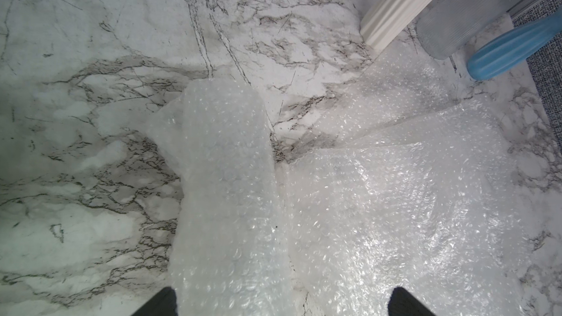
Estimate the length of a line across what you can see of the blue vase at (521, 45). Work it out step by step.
Actual size ≈ 5.1 cm
Edges: (512, 29), (528, 56)
Apparent size = √((528 - 512)² + (56 - 29)²) = 31 px
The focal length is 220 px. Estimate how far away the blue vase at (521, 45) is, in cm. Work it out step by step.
Depth = focal length × actual size / apparent size = 220 × 5.1 / 31 = 36.2 cm
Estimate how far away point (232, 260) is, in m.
0.149
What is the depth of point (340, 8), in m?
0.348
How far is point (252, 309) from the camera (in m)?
0.144
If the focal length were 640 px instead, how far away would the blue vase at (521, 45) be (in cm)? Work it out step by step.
Depth = focal length × actual size / apparent size = 640 × 5.1 / 31 = 105.3 cm
